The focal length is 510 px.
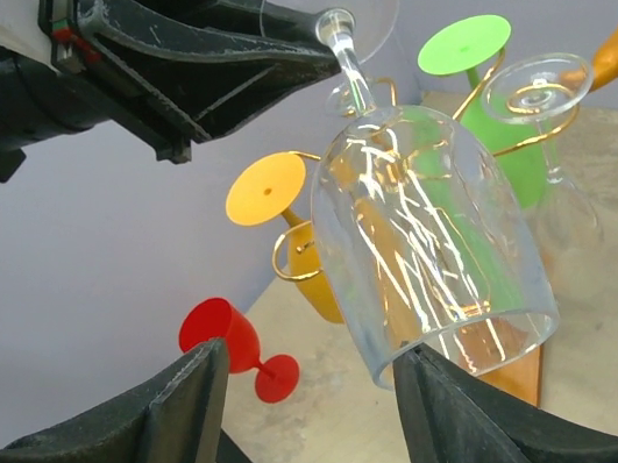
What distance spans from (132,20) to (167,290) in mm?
619

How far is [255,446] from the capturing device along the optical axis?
26.68 inches

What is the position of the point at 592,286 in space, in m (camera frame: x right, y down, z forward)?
(0.333, 0.065, 0.581)

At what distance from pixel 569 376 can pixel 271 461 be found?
0.378 meters

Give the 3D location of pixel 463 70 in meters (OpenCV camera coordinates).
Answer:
(0.120, -0.124, 0.390)

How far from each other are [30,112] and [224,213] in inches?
22.01

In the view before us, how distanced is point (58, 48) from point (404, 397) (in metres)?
0.180

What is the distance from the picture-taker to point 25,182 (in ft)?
2.030

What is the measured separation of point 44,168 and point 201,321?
0.271 metres

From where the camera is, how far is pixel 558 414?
51.6 cm

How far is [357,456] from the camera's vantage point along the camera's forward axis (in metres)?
0.597

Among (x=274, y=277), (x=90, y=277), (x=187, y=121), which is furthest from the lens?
(x=274, y=277)

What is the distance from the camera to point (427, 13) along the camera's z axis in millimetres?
837

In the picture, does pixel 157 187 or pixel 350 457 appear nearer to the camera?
pixel 350 457

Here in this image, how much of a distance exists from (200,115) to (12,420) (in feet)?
2.098

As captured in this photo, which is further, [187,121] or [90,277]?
[90,277]

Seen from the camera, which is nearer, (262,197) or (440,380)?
(440,380)

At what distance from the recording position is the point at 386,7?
9.58 inches

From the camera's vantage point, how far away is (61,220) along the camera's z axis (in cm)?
65.7

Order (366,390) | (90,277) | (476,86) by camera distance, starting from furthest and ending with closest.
(90,277)
(366,390)
(476,86)

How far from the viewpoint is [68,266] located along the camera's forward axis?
67.8 centimetres

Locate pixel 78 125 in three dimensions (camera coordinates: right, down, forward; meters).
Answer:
(-0.115, -0.053, 0.254)

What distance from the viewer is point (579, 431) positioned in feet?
0.255
